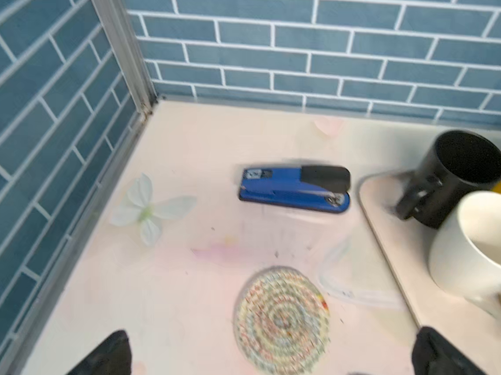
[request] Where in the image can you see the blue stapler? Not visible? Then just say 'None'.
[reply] x=295, y=190
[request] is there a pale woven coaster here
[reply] Yes
